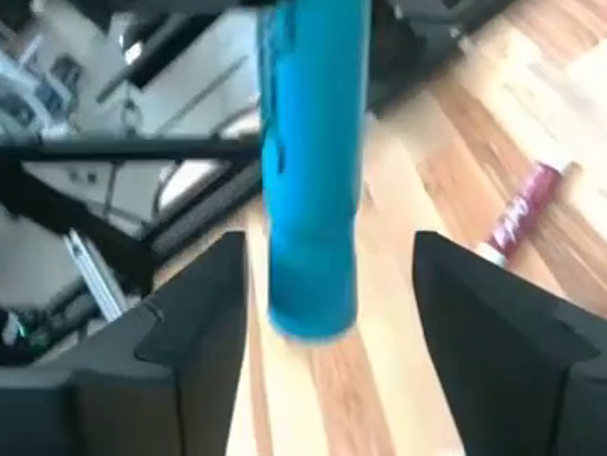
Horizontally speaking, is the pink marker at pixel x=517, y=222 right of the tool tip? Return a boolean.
true
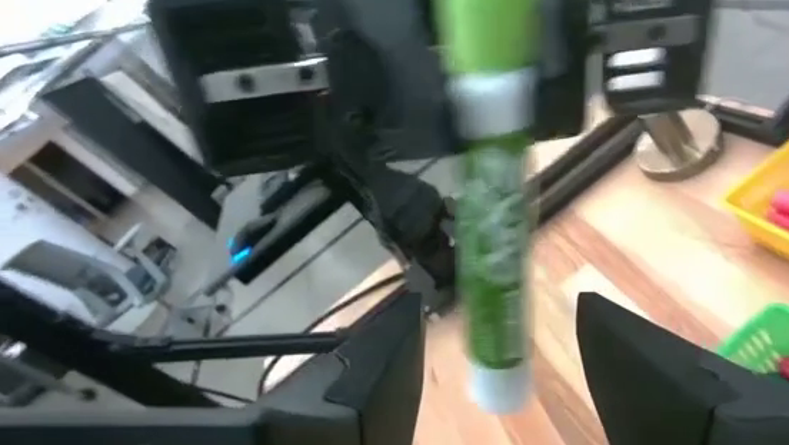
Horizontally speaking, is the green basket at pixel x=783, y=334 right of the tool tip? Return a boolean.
true
